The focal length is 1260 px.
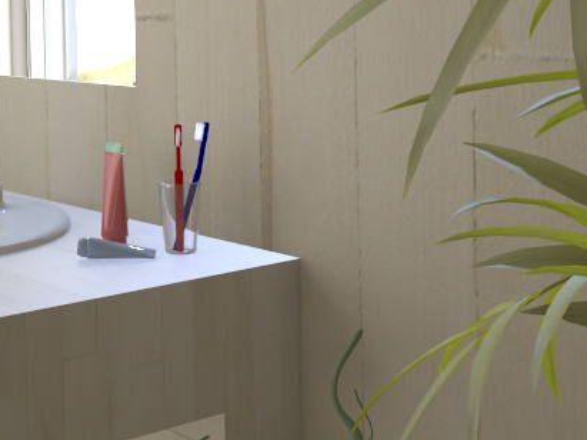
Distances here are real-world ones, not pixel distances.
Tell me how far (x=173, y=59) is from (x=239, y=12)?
0.55 ft

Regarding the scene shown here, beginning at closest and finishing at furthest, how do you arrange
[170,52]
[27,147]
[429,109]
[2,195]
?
[429,109]
[170,52]
[2,195]
[27,147]

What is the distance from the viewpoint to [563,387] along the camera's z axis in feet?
4.68

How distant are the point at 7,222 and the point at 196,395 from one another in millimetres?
467

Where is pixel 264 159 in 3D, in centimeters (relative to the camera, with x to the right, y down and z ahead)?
(-4, -8, 173)

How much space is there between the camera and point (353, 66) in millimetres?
1583

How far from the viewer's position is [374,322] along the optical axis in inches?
63.7

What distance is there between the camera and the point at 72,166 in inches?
82.1

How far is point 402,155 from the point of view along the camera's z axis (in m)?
1.55

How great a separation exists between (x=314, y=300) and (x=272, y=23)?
0.37m

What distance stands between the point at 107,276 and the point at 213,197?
10.8 inches

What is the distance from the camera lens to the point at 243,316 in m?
1.65

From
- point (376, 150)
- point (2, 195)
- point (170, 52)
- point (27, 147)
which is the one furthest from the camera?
point (27, 147)

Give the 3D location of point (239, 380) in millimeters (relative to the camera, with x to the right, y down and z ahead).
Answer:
(-71, 201, 1656)

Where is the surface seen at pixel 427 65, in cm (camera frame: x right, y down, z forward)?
(16, -18, 149)

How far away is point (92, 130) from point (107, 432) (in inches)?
25.4

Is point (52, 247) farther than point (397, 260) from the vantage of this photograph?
Yes

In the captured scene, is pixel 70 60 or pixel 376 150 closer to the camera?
pixel 376 150

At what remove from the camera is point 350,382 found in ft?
5.46

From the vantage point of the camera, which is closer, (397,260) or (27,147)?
(397,260)

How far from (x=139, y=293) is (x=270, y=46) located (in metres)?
0.39

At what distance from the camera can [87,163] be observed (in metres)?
2.05

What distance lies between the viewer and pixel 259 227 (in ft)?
5.76
